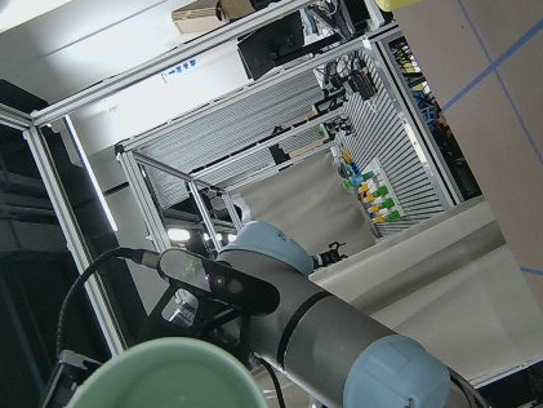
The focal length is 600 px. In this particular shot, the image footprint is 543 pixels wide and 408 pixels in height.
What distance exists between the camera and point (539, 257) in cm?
121.9

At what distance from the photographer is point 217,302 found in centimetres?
46.9

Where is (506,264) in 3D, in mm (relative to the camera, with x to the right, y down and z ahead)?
(752, 191, 1931)

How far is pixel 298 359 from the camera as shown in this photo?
19.28 inches

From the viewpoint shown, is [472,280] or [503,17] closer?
[503,17]

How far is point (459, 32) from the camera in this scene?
1.072 meters

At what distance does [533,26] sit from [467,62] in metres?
0.293

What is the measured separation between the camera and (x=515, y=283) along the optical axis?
1.936 metres

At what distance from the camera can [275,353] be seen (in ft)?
1.651

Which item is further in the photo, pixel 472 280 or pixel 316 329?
pixel 472 280

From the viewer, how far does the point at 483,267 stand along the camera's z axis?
193.7 centimetres

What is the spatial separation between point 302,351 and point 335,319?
1.47 inches

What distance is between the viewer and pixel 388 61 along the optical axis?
199.1cm

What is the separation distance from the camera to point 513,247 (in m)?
1.359

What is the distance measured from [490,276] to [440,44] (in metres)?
0.993

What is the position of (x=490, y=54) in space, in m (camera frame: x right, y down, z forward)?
(0.367, -0.250, 0.987)

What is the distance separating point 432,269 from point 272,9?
1.003 m

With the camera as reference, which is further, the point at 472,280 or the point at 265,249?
the point at 472,280

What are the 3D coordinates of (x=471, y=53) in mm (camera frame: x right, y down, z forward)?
(361, -272, 1064)

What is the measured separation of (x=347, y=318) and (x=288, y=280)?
6.9 cm

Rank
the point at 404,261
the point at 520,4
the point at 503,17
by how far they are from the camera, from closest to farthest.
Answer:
the point at 520,4
the point at 503,17
the point at 404,261

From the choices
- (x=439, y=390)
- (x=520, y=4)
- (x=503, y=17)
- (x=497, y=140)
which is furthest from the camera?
(x=497, y=140)

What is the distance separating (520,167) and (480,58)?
0.710 ft
